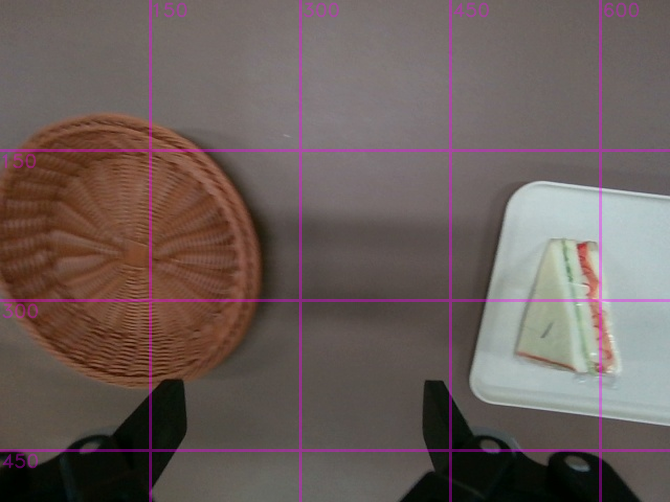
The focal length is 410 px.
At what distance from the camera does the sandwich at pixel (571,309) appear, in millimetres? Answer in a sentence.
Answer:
The range from the camera to the sandwich at pixel (571,309) is 395 millimetres.
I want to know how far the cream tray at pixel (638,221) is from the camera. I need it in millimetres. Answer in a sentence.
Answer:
Relative to the camera, the cream tray at pixel (638,221) sits at a depth of 434 millimetres.
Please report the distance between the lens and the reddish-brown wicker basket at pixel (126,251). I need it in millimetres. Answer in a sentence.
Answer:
The range from the camera to the reddish-brown wicker basket at pixel (126,251) is 464 millimetres.
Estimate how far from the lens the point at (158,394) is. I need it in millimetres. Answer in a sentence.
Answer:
From the lens, the point at (158,394) is about 133 millimetres away.
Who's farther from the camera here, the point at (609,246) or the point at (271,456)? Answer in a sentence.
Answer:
Comparing how far the point at (609,246) and the point at (271,456) are from the camera, the farther is the point at (271,456).
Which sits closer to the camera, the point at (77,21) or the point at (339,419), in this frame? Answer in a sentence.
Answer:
Of the point at (77,21) and the point at (339,419), nearest the camera position is the point at (77,21).
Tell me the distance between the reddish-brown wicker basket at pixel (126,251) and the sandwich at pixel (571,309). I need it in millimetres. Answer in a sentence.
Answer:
The segment joining the reddish-brown wicker basket at pixel (126,251) and the sandwich at pixel (571,309) has a length of 480 millimetres.
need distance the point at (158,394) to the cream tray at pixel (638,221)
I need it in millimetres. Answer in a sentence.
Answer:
Taking depth into account, the point at (158,394) and the cream tray at pixel (638,221) are 494 millimetres apart.
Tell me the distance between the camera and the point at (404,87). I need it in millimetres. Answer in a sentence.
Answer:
The estimated depth of the point at (404,87) from the camera is 417 millimetres.
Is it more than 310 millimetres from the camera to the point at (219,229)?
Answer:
Yes
